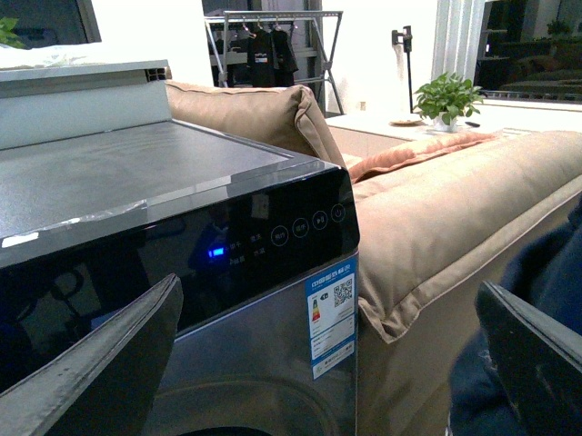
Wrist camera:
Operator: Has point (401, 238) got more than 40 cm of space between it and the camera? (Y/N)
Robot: Y
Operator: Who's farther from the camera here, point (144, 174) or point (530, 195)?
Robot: point (530, 195)
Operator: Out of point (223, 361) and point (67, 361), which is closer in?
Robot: point (67, 361)
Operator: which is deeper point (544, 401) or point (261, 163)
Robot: point (261, 163)
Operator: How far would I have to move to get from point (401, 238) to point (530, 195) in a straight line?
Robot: roughly 38.7 cm
